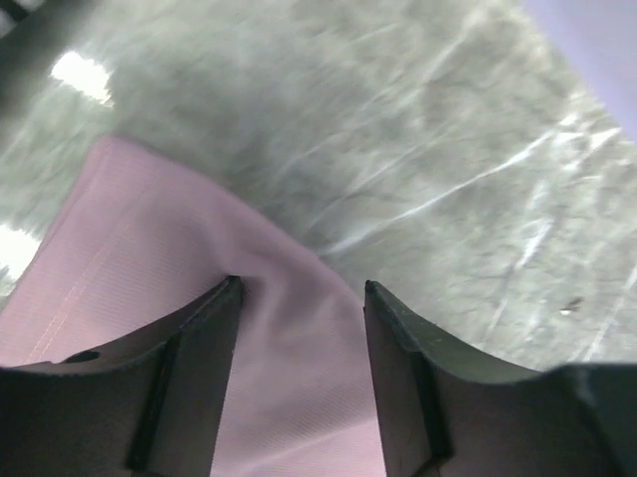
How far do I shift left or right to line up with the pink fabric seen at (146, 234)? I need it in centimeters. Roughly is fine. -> 5 left
